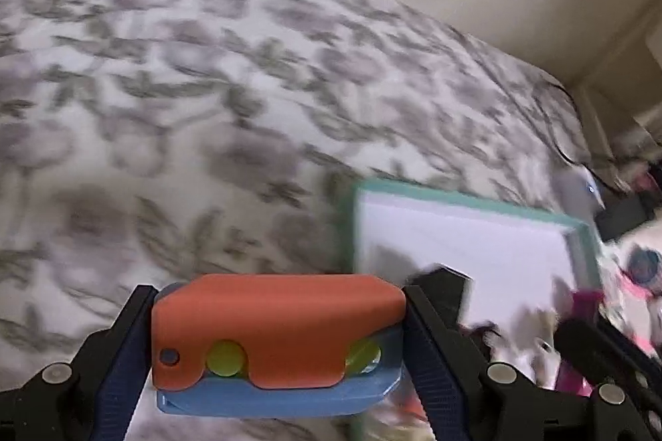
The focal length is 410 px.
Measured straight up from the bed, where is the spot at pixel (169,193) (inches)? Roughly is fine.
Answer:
0 inches.
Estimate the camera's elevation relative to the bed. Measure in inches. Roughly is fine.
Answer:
10 inches.
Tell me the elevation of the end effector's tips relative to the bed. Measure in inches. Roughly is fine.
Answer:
5 inches.
